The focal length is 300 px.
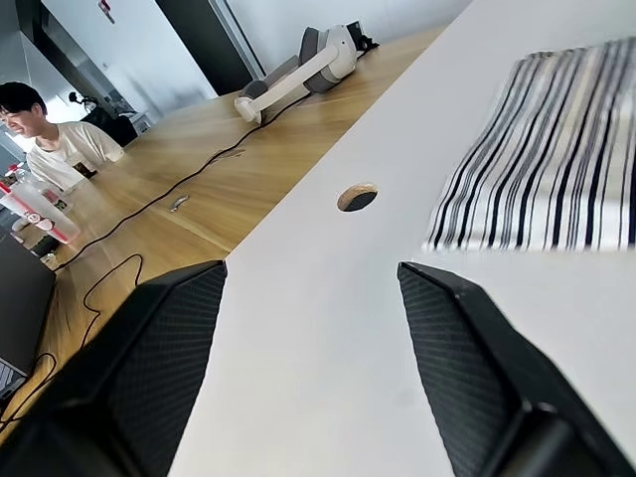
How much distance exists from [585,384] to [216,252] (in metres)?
0.382

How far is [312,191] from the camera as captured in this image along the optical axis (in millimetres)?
402

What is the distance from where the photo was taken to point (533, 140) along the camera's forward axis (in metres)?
0.275

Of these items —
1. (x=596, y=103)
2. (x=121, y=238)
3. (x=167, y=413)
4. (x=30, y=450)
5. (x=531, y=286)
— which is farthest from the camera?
(x=121, y=238)

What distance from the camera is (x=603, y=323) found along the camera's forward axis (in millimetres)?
159

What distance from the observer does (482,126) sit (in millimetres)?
326

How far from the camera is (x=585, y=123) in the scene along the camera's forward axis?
259mm

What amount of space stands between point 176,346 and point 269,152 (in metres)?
0.555

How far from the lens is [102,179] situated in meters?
1.235

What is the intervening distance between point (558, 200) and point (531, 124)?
0.115 metres

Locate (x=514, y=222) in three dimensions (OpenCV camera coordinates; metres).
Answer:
(0.147, -0.025, 0.228)

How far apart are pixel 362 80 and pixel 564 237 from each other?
0.540m

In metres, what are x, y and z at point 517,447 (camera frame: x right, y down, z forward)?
(0.033, 0.032, 0.050)

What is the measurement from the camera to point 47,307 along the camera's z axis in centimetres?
53.3

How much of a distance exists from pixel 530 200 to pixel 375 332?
0.520 feet

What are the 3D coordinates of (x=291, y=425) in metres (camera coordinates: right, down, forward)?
(-0.019, 0.114, 0.200)

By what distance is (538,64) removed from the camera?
35.7 centimetres

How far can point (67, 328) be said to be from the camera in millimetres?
455

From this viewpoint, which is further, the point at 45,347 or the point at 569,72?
the point at 45,347

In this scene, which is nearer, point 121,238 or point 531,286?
point 531,286

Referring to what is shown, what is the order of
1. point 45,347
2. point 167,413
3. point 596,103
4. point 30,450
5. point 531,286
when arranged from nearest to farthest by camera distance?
point 30,450, point 167,413, point 531,286, point 596,103, point 45,347

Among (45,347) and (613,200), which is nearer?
(613,200)

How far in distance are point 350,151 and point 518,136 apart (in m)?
0.205
